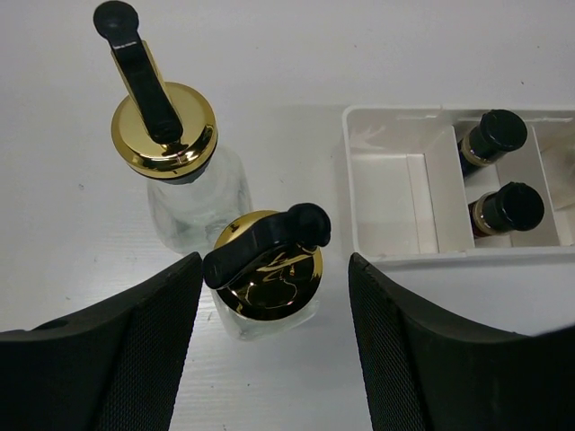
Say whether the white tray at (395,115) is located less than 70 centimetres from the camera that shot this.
yes
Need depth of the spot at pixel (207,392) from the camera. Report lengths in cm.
33 centimetres
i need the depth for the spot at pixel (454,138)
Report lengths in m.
0.35 metres
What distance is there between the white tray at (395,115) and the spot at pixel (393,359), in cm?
29 centimetres
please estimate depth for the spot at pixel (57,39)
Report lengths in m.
0.42 metres
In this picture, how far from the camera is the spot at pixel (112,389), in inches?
3 inches
